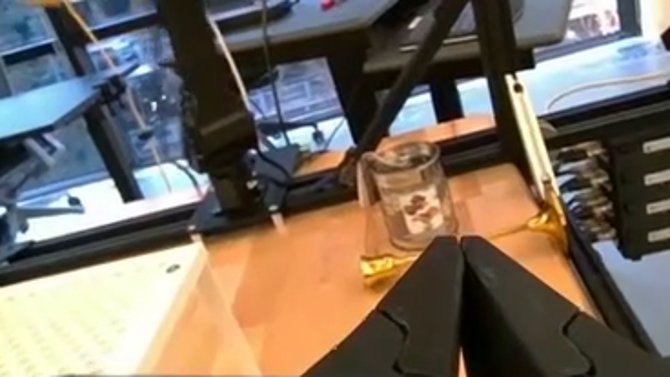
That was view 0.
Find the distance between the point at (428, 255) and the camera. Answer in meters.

roughly 0.10 m

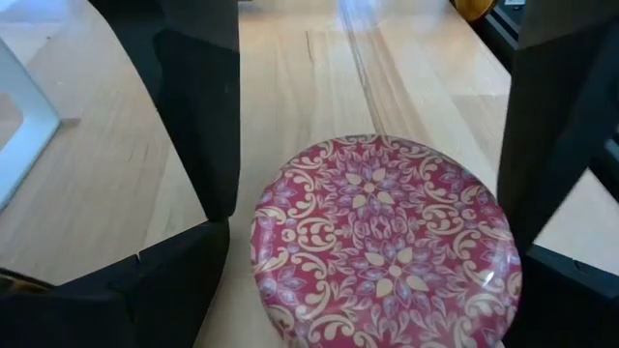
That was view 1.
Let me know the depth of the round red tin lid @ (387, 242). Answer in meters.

roughly 0.07 m

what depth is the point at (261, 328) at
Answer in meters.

roughly 0.09 m

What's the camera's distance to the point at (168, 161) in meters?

roughly 0.13 m

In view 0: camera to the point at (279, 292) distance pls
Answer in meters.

roughly 0.62 m

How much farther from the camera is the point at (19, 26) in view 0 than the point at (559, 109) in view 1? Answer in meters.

3.41 m

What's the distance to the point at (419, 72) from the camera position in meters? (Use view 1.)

roughly 0.18 m

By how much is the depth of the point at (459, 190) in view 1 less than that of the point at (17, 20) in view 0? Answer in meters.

3.39 m

